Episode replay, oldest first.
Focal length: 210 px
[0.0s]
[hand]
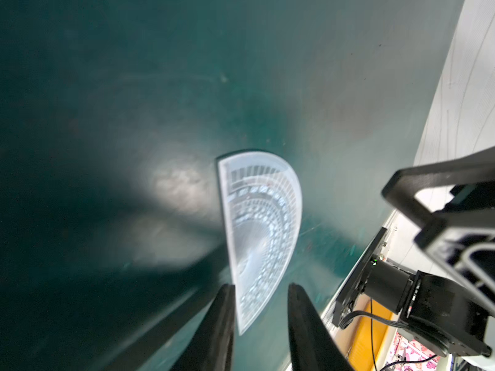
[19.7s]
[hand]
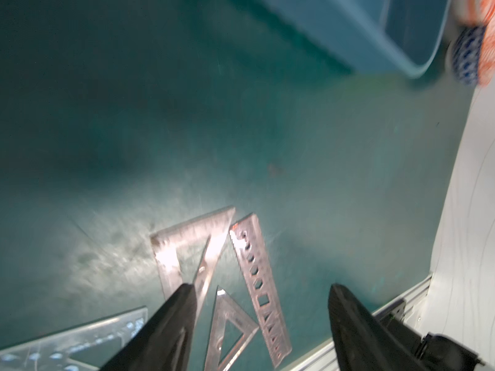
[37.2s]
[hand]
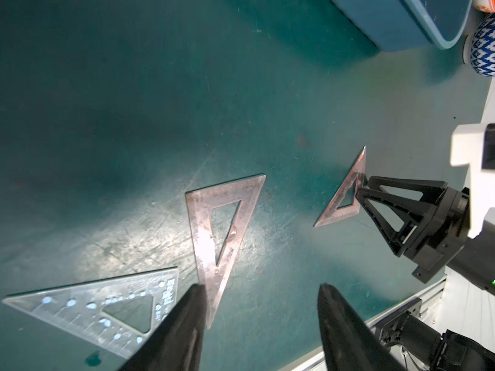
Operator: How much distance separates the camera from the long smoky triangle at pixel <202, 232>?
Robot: 16.8 cm
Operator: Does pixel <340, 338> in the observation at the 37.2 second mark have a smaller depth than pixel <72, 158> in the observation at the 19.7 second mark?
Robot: yes
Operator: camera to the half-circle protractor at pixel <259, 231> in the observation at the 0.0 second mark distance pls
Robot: 10.6 cm
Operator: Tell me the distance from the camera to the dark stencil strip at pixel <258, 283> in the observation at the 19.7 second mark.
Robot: 22.6 cm
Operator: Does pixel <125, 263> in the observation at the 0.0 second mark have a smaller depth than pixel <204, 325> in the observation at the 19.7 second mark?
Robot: yes
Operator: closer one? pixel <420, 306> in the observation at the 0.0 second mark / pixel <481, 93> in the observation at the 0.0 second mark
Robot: pixel <420, 306> in the observation at the 0.0 second mark
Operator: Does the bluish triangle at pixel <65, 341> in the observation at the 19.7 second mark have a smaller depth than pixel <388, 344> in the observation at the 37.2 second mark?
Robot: yes
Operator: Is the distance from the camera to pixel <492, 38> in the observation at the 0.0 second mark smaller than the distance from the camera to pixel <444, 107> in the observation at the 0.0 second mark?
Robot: yes
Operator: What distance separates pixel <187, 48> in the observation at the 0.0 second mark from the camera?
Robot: 5.7 cm
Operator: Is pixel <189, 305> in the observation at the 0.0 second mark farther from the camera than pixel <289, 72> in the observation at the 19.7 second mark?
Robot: no
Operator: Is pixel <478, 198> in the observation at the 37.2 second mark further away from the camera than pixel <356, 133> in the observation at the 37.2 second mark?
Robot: no
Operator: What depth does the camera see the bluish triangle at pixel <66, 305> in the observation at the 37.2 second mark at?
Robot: 13.5 cm
